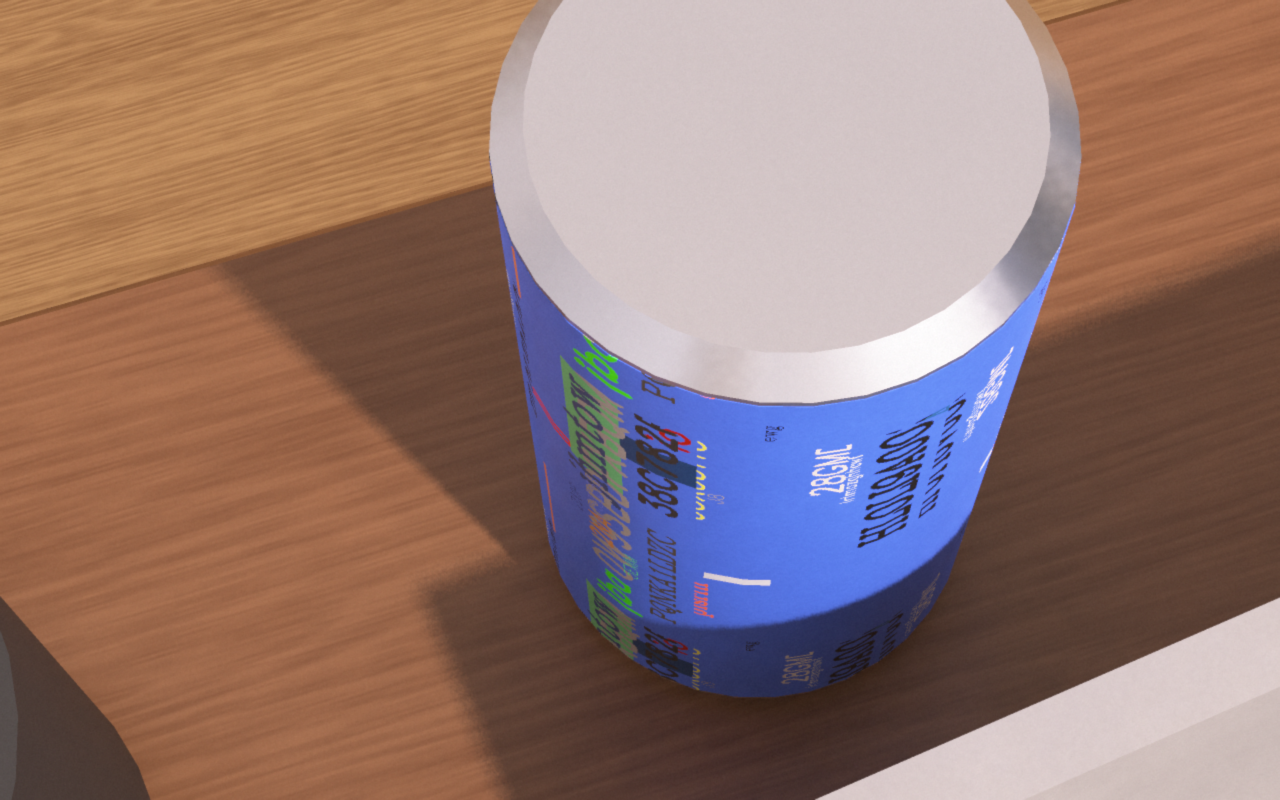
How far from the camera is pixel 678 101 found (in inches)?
9.82

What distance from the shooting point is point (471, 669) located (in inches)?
13.81

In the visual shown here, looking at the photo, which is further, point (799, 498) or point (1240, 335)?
point (1240, 335)

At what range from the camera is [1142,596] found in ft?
1.160

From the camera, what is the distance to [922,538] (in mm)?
298

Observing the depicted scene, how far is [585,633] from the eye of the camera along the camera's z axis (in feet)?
1.157

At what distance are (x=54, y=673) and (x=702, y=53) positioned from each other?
0.400 ft

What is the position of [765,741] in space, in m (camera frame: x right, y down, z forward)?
(0.019, 0.052, 0.345)

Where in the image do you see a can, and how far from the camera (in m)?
[773, 308], 0.239 m

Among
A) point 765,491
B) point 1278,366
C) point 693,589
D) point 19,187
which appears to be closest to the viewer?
point 765,491

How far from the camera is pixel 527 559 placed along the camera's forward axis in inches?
14.08

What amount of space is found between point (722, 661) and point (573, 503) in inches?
1.59

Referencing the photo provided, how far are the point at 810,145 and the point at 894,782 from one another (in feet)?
0.251

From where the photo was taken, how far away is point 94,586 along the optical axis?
35.7cm

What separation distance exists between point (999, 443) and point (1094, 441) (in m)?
0.015

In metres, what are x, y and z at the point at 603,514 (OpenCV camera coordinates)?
(-0.005, 0.015, 0.294)

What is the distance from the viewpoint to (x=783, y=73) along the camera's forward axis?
251mm

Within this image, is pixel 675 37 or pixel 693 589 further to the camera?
pixel 693 589
